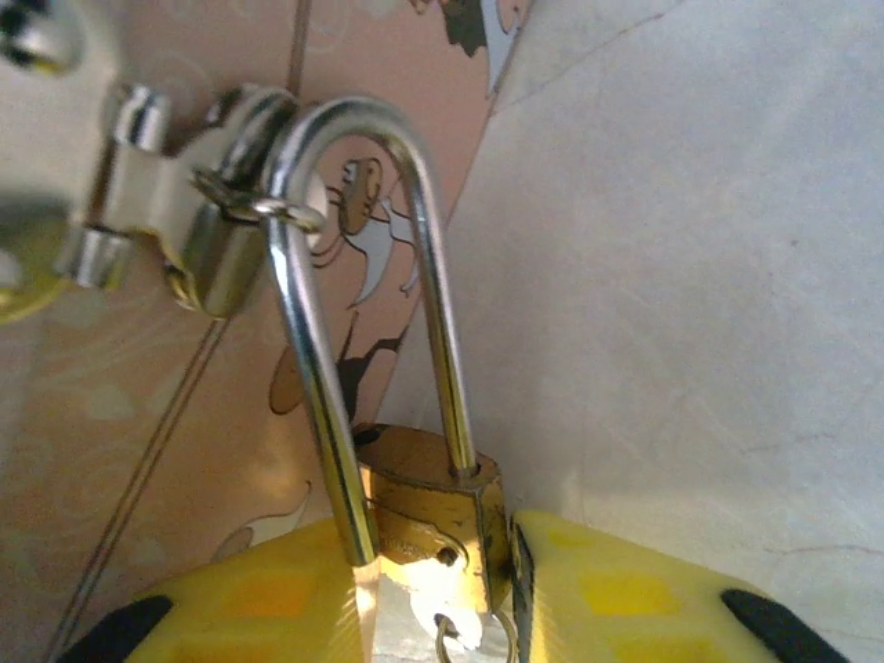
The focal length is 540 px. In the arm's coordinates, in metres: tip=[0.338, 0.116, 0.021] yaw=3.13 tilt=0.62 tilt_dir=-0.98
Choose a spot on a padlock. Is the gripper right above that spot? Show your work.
Padlock: at (428, 518)
Spot straight below the gripper: (444, 538)
Offset right in the picture ~ 0.002 m
Offset up in the picture ~ 0.006 m
Picture right, in the arm's axes = (cos(yaw), sin(yaw)) = (cos(3.13), sin(3.13)) = (-1.000, 0.012)
Picture up, in the arm's axes = (-sin(yaw), cos(yaw)) = (-0.012, -1.000)
Move = offset right * picture right + offset up * picture up = 0.002 * (-1.000, 0.012) + 0.006 * (-0.012, -1.000) = (-0.002, -0.006) m
Goal = tip + move = (0.338, 0.116) + (-0.002, -0.006) = (0.336, 0.110) m
Distance to move = sqrt((-0.002)**2 + (-0.006)**2) = 0.006 m
Lined up (within 0.02 m)? 0.006 < 0.02, so yes
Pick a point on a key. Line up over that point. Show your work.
Key: at (463, 620)
Spot straight below the gripper: (444, 538)
Offset right in the picture ~ 0.004 m
Offset up in the picture ~ -0.013 m
Picture right, in the arm's axes = (cos(yaw), sin(yaw)) = (cos(3.13), sin(3.13)) = (-1.000, 0.012)
Picture up, in the arm's axes = (-sin(yaw), cos(yaw)) = (-0.012, -1.000)
Move = offset right * picture right + offset up * picture up = 0.004 * (-1.000, 0.012) + (-0.013) * (-0.012, -1.000) = (-0.004, 0.013) m
Goal = tip + move = (0.338, 0.116) + (-0.004, 0.013) = (0.334, 0.129) m
Distance to move = sqrt((-0.004)**2 + 0.013**2) = 0.014 m
Already lined up (within 0.02 m)? 0.014 < 0.02, so yes
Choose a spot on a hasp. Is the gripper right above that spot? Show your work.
Hasp: at (167, 236)
Spot straight below the gripper: (444, 538)
Offset right in the picture ~ -0.008 m
Offset up in the picture ~ 0.043 m
Picture right, in the arm's axes = (cos(yaw), sin(yaw)) = (cos(3.13), sin(3.13)) = (-1.000, 0.012)
Picture up, in the arm's axes = (-sin(yaw), cos(yaw)) = (-0.012, -1.000)
Move = offset right * picture right + offset up * picture up = -0.008 * (-1.000, 0.012) + 0.043 * (-0.012, -1.000) = (0.007, -0.043) m
Goal = tip + move = (0.338, 0.116) + (0.007, -0.043) = (0.345, 0.073) m
Distance to move = sqrt(0.007**2 + (-0.043)**2) = 0.044 m
Lined up (within 0.02 m)? 0.044 >= 0.02, so no
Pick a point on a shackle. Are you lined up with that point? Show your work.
Shackle: at (311, 359)
Spot straight below the gripper: (444, 538)
Offset right in the picture ~ -0.001 m
Offset up in the picture ~ 0.031 m
Picture right, in the arm's axes = (cos(yaw), sin(yaw)) = (cos(3.13), sin(3.13)) = (-1.000, 0.012)
Picture up, in the arm's axes = (-sin(yaw), cos(yaw)) = (-0.012, -1.000)
Move = offset right * picture right + offset up * picture up = -0.001 * (-1.000, 0.012) + 0.031 * (-0.012, -1.000) = (0.001, -0.031) m
Goal = tip + move = (0.338, 0.116) + (0.001, -0.031) = (0.339, 0.085) m
Distance to move = sqrt(0.001**2 + (-0.031)**2) = 0.031 m
Lined up (within 0.02 m)? 0.031 >= 0.02, so no
